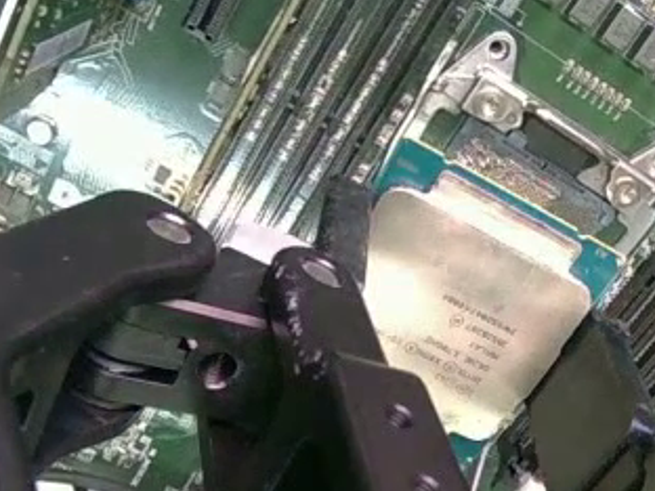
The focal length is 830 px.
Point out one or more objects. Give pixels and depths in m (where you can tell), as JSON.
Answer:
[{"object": "cpu", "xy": [477, 326], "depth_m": 0.144}, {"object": "open socket", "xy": [523, 179]}]

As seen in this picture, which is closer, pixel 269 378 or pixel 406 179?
pixel 269 378

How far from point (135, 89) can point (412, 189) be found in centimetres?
11.9

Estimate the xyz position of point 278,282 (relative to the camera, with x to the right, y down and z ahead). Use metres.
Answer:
(-0.006, 0.005, 0.109)

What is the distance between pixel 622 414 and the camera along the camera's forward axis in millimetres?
121

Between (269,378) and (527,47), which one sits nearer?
(269,378)

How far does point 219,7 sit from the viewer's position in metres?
0.22

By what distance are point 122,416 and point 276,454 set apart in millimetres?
20

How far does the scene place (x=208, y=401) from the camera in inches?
4.15

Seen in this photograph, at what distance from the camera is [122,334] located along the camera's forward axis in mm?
101

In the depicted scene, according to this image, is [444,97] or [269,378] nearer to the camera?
[269,378]

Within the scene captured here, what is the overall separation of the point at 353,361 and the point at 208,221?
0.525 feet

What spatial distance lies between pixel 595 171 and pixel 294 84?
3.40 inches

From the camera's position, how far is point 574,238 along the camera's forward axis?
141 mm

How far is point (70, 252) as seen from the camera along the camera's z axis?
0.09m

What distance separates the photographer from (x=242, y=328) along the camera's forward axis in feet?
0.34

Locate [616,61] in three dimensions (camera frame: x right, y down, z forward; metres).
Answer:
(0.077, -0.049, 0.221)

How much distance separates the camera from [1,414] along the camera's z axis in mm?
69
